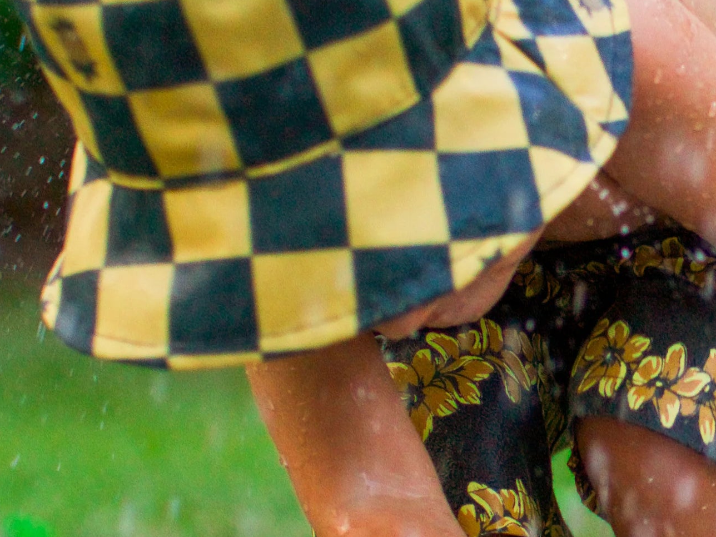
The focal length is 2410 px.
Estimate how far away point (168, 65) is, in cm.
98.1
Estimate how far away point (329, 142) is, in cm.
100.5
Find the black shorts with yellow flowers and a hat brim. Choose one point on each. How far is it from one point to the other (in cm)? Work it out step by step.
Black shorts with yellow flowers: pixel (628, 356), depth ≈ 134.1 cm
Hat brim: pixel (367, 188), depth ≈ 100.4 cm
Difference across the image ≈ 14.2 cm
Depth difference = 134.1 − 100.4 = 33.7 cm
Straight-line distance = √(difference across the image² + depth difference²) = √(14.2² + 33.7²) = 36.6 cm
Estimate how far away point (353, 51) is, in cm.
99.4
